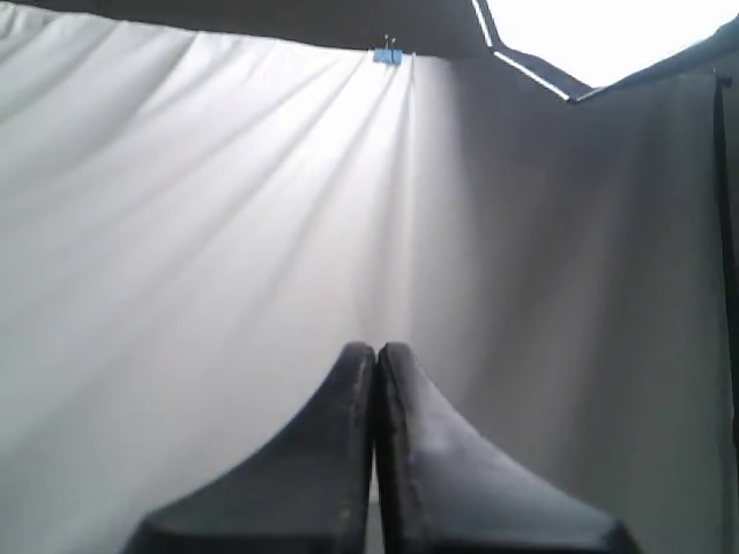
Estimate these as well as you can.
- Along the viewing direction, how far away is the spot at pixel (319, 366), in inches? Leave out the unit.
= 34.3
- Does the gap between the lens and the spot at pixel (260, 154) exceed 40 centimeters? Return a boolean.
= true
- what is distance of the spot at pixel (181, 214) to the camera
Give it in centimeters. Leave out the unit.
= 92.2
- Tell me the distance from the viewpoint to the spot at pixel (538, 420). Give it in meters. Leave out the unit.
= 0.824
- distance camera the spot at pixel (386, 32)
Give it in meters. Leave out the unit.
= 0.991
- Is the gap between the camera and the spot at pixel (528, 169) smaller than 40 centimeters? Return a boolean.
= false
